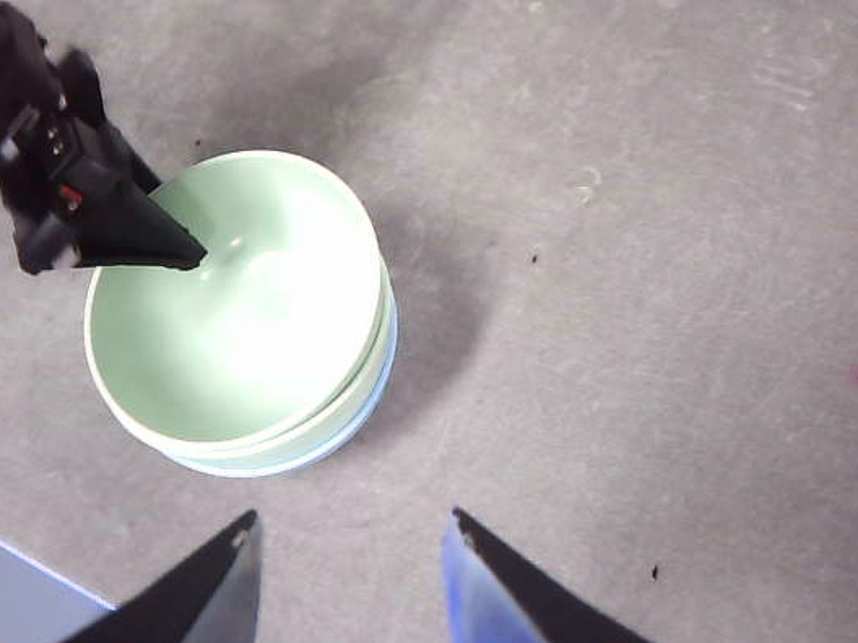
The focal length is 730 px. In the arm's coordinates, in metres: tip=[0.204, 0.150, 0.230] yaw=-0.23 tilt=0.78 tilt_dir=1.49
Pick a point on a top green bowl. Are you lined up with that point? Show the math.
Top green bowl: at (215, 356)
Spot straight below the gripper: (419, 631)
Gap right in the image: about -0.098 m
Gap up in the image: about 0.128 m
Image right, in the arm's axes = (cos(yaw), sin(yaw)) = (cos(-0.23), sin(-0.23)) = (0.974, -0.228)
Image up, in the arm's axes = (-sin(yaw), cos(yaw)) = (0.228, 0.974)
Move = gap right * image right + gap up * image up = -0.098 * (0.974, -0.228) + 0.128 * (0.228, 0.974) = (-0.066, 0.147) m
Target = tip + move = (0.204, 0.150) + (-0.066, 0.147) = (0.138, 0.297) m
Length of the move = sqrt((-0.066)^2 + 0.147^2) = 0.161 m
Lined up (within 0.02 m)? 0.161 >= 0.02, so no
